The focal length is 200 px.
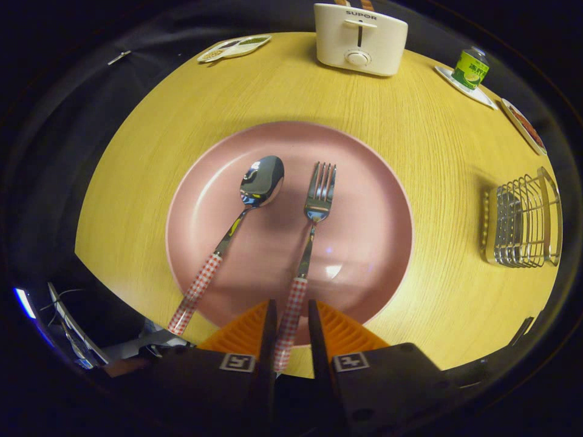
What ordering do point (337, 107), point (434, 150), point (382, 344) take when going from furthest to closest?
point (337, 107) > point (434, 150) > point (382, 344)

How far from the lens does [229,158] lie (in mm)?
187

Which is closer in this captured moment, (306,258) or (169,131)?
(306,258)

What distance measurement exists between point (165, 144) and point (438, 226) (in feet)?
1.18

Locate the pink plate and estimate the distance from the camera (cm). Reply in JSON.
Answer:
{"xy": [381, 200], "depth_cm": 16.0}

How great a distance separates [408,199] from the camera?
0.467 ft

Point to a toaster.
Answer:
(361, 40)

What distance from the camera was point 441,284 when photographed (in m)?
0.14

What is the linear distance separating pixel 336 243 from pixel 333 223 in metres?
0.02

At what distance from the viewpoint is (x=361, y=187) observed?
167 mm

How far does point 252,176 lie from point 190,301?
0.14 meters

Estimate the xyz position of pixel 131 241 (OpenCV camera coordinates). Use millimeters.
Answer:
(-211, 32, 198)

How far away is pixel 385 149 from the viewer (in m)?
0.18

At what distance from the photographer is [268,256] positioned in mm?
165

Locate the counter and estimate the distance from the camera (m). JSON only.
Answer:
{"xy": [156, 158], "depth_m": 0.224}

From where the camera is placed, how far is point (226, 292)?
15.7 cm

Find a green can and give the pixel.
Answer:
(470,68)

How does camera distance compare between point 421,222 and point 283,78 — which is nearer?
point 421,222

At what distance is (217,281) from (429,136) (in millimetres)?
293

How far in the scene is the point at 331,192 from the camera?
0.17 meters

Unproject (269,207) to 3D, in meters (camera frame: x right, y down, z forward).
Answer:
(-0.019, -0.011, 0.176)
